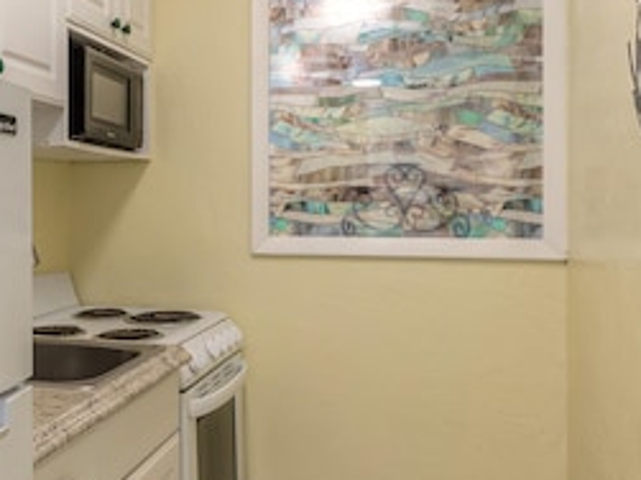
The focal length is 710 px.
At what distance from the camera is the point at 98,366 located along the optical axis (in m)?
1.82

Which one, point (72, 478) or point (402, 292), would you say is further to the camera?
point (402, 292)

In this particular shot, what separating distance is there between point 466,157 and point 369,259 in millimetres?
425

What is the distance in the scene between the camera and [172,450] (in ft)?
5.67

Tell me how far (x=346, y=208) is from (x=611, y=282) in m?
0.86

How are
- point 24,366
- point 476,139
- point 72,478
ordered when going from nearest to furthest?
point 24,366 → point 72,478 → point 476,139

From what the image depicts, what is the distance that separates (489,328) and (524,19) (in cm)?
92

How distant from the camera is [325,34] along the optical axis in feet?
7.62

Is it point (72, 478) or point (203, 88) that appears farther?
point (203, 88)

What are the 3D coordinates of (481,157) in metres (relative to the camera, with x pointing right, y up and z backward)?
(0.45, 0.26, -2.28)

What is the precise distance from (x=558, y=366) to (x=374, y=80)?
3.29 feet

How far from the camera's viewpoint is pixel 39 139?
178cm

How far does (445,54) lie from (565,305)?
2.67ft

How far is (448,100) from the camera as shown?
2285 millimetres

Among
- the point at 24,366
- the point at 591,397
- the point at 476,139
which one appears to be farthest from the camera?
the point at 476,139

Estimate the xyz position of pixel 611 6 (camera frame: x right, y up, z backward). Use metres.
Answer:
(0.59, 0.50, -1.65)

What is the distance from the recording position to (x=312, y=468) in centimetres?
240

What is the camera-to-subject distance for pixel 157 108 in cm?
240

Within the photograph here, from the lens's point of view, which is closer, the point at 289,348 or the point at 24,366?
the point at 24,366

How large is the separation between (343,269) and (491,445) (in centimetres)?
67

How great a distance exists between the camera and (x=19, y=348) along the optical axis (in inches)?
37.8

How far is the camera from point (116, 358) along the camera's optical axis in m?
1.79

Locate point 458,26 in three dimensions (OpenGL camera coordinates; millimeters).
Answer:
(391, 653, -2270)
